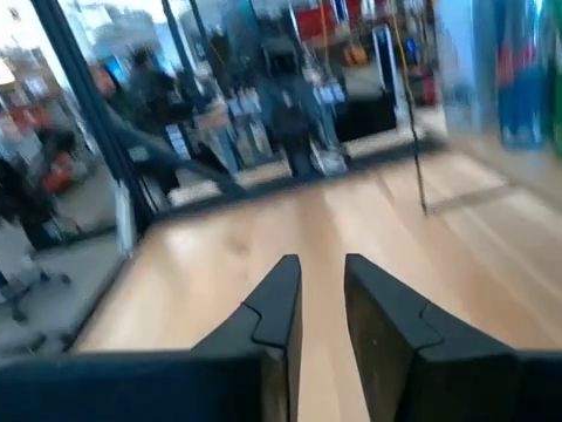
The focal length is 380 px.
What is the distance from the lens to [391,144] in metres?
0.803

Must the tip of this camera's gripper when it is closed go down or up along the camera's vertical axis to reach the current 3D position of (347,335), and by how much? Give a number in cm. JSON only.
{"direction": "down", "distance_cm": 10.8}

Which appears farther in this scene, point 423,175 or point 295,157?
point 295,157

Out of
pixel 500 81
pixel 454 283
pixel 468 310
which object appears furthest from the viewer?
pixel 454 283

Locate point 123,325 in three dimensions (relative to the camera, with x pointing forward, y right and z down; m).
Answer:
(0.504, -0.209, 0.152)

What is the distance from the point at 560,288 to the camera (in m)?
0.362

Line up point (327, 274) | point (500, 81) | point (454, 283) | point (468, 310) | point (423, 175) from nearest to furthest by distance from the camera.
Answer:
point (500, 81) < point (468, 310) < point (454, 283) < point (327, 274) < point (423, 175)

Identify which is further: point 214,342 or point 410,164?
point 410,164

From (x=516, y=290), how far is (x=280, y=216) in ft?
1.278

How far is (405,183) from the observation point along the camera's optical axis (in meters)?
0.663

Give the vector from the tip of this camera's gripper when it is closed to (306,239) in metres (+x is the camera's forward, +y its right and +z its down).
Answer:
(0.468, 0.027, 0.025)

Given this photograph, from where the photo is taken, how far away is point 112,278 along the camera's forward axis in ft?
2.087

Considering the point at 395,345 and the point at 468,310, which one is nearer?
the point at 395,345

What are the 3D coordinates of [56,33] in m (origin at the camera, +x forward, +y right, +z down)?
(0.668, -0.398, -0.315)

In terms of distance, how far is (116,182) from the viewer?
2.549 ft

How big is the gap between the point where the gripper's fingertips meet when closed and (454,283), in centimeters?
35.3

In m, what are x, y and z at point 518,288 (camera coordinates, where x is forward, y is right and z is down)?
(0.376, 0.238, 0.078)

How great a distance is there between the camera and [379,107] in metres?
2.646

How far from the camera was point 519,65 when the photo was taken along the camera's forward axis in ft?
0.978

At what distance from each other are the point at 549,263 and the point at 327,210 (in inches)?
13.05

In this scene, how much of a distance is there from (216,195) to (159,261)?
0.226m

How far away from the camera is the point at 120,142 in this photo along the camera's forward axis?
2.505 feet

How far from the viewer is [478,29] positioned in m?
0.346

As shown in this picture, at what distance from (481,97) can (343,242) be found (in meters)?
0.255

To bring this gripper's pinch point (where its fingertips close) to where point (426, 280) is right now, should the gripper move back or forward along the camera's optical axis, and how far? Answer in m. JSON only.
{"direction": "forward", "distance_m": 0.315}

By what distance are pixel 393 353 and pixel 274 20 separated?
2.054ft

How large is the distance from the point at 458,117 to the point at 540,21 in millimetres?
129
